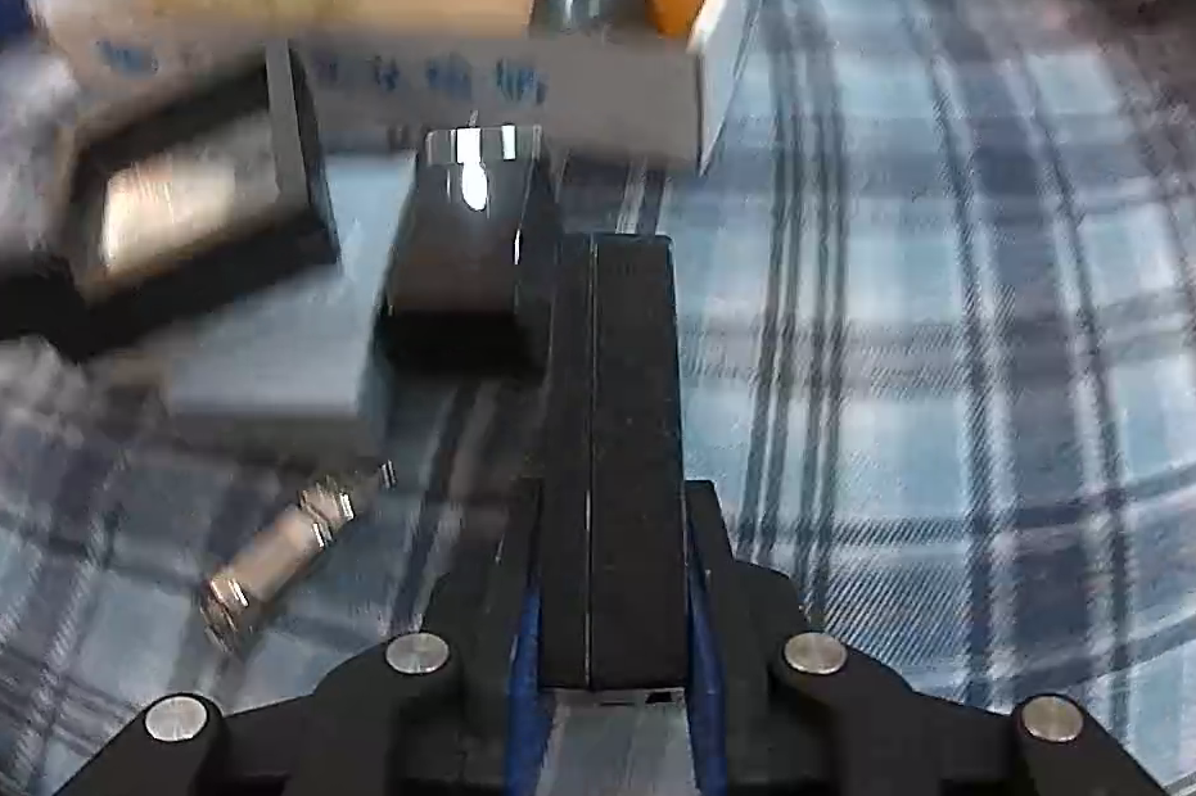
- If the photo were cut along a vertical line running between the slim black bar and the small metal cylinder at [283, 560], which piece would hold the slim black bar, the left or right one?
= right
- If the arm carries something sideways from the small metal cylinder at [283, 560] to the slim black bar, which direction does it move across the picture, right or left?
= right
